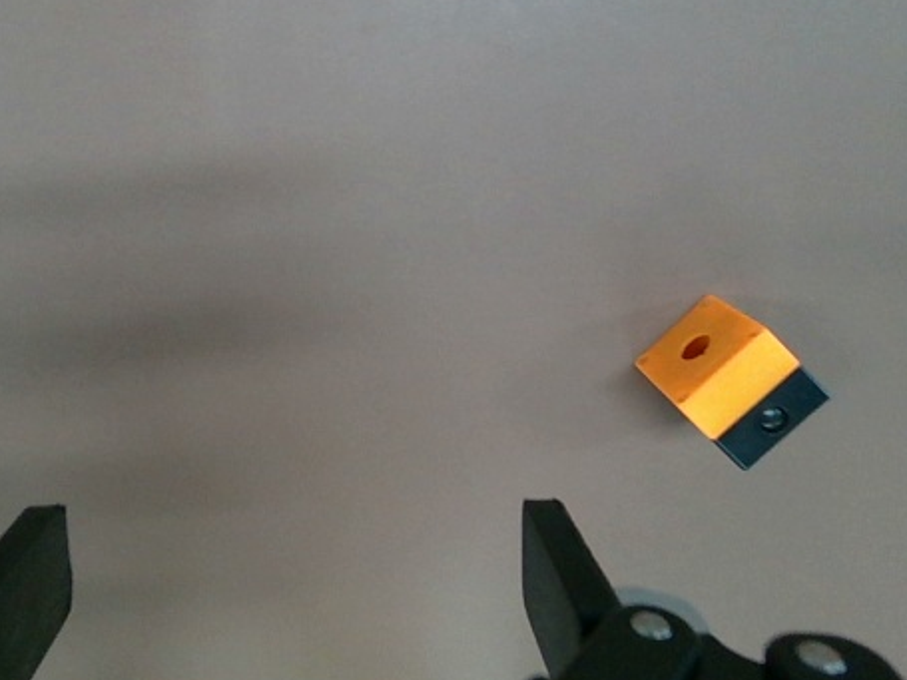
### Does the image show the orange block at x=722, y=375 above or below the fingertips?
above

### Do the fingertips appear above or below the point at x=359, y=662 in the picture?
above

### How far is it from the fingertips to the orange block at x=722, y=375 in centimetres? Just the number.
39.0

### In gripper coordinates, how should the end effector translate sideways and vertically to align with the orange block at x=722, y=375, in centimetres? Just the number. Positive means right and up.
[24.3, -6.2]

